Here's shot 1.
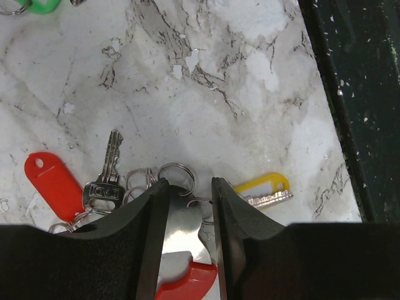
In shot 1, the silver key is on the left.
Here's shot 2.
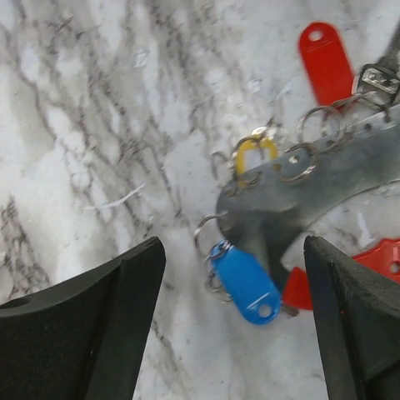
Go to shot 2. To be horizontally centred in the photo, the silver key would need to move left.
